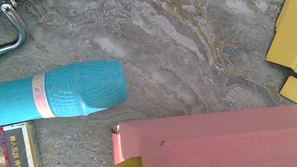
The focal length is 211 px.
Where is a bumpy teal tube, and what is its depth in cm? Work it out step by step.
Location: (46, 99)
Edges: (41, 74), (48, 117)
Apparent size = sqrt((48 - 41)^2 + (117 - 74)^2) = 44 px
Physical size: about 3.4 cm
Depth = focal length * physical size / apparent size = 211 * 3.4 / 44 = 16.3 cm
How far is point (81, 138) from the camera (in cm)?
19.9
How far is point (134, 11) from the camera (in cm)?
21.6
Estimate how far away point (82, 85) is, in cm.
15.8
